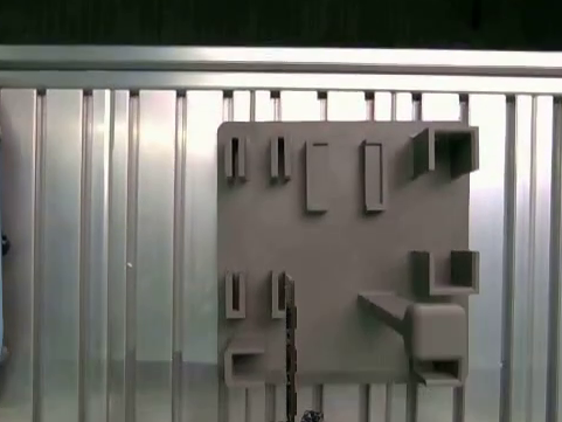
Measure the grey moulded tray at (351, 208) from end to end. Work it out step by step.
True size ~ 21.4 cm
Endpoints: (348, 123), (348, 381)
Size in pixels = 381 - 123 = 258 px
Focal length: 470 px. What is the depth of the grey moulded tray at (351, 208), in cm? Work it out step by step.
Distance from the camera = focal length * true size / size in pixels = 470 * 21.4 / 258 = 39.0 cm
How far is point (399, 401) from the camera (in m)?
0.390
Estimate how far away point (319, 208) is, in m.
0.370
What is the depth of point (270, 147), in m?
0.381
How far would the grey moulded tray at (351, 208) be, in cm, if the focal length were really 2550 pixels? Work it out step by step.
Distance from the camera = focal length * true size / size in pixels = 2550 * 21.4 / 258 = 211.5 cm
